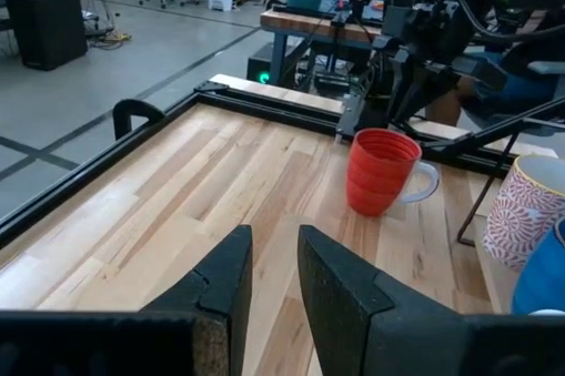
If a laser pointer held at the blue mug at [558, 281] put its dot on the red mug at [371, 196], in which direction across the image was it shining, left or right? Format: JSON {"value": "left"}
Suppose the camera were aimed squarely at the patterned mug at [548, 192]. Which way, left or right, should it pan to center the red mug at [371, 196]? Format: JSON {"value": "left"}
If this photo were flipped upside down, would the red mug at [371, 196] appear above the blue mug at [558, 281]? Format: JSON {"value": "no"}
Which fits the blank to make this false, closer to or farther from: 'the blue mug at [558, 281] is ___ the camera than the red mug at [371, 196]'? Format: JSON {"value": "farther from"}
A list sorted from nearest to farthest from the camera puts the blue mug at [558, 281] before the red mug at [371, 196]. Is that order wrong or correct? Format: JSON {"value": "correct"}
